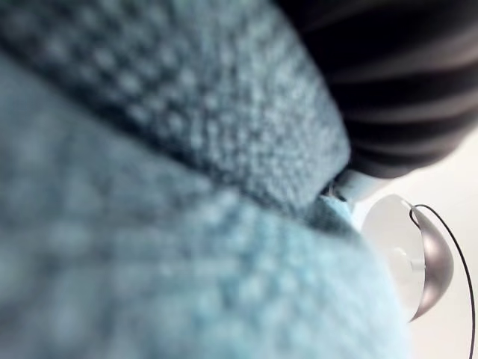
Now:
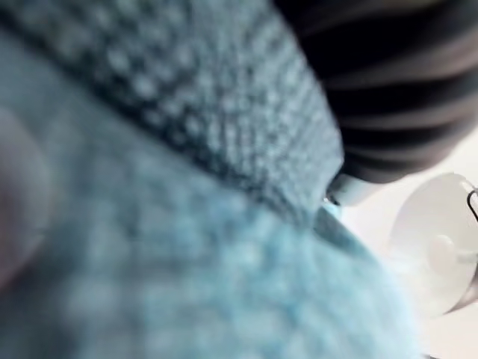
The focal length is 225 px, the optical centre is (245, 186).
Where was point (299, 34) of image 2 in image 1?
on the gripper
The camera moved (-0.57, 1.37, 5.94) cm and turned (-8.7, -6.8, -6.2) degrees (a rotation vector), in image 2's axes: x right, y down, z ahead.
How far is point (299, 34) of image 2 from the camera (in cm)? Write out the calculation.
Match in image 1: it moves with the camera, so can't triangulate
Depth ~ 6.7 cm
